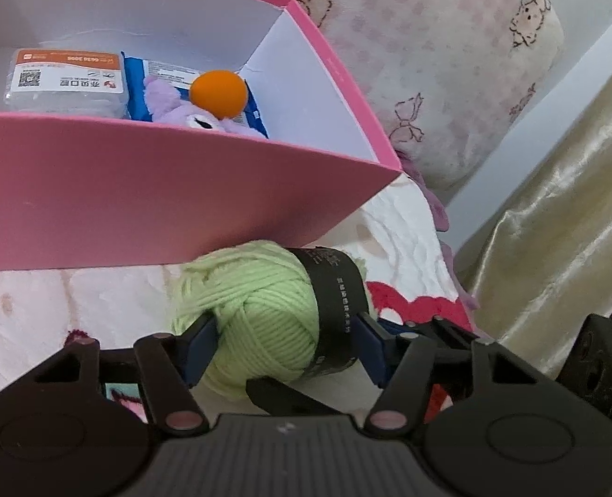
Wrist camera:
What's the distance from my viewpoint to the surface at 308,103, in mm? No need to be exact. Leave out the unit. 251
what is distance of the surface at 388,103 to the camera
Use mm. No need to be exact. Leave out the unit. 425
Looking at this photo, what's the depth of the surface at 381,265, in mm? No need to be exact. Leave out the unit. 319
At what distance from the camera does the surface at 368,122 appear, in mm? No need to be exact. Leave out the unit. 212
